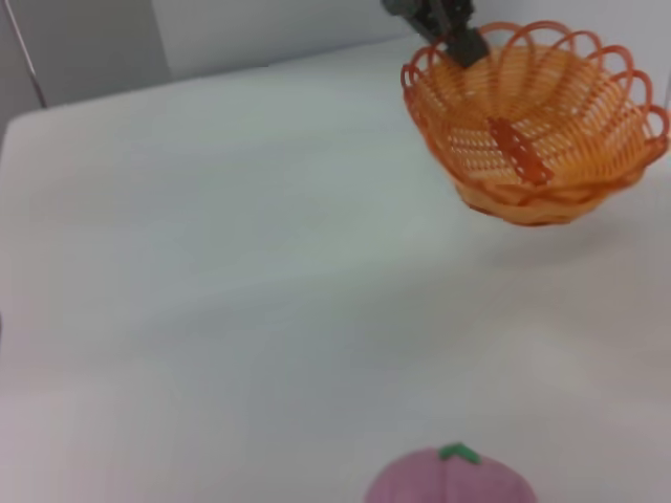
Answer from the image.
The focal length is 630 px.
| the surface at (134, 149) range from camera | 0.64 metres |
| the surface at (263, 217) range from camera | 0.49 metres |
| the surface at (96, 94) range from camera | 1.08 metres |
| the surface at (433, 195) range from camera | 0.49 metres |
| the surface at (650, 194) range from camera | 0.46 metres |
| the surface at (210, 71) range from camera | 0.83 metres |
